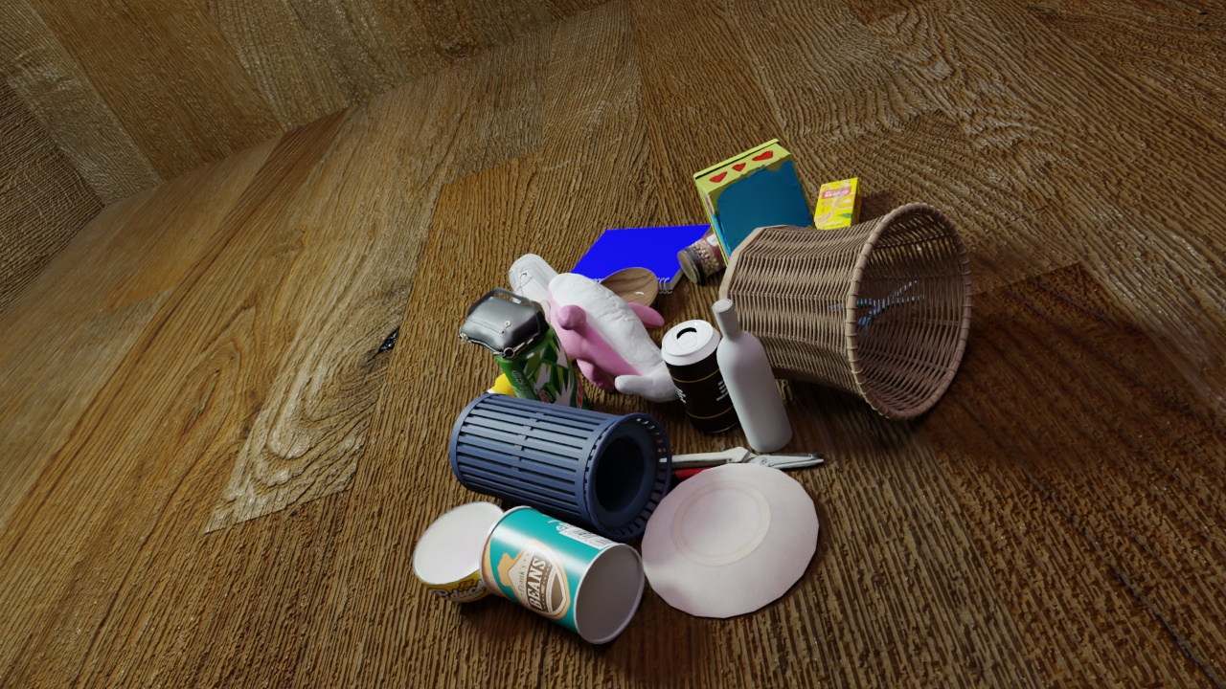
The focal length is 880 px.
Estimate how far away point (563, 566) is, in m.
0.86
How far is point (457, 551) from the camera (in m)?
0.96
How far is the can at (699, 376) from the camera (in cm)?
104.3
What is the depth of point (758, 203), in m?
1.10
